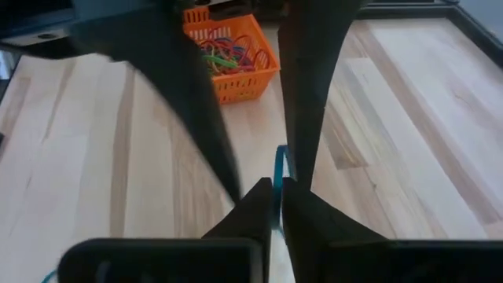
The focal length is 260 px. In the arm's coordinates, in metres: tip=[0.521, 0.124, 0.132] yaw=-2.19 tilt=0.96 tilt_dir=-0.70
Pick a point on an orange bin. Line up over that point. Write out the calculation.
Orange bin: pixel (240, 86)
Spot straight below the gripper: (247, 254)
Offset right in the picture ≈ -0.014 m
Offset up in the picture ≈ 0.173 m
Picture right, in the arm's axes = (cos(yaw), sin(yaw)) = (cos(-2.19), sin(-2.19)) = (-0.580, -0.814)
Picture up, in the arm's axes = (-sin(yaw), cos(yaw)) = (0.814, -0.580)
Move = offset right × picture right + offset up × picture up = -0.014 × (-0.580, -0.814) + 0.173 × (0.814, -0.580) = (0.149, -0.089) m
Goal = tip + move = (0.521, 0.124) + (0.149, -0.089) = (0.670, 0.035) m
Length of the move = √(0.149² + (-0.089)²) = 0.174 m
Lined up to begin with (within 0.02 m)? 0.174 ≥ 0.02, so no
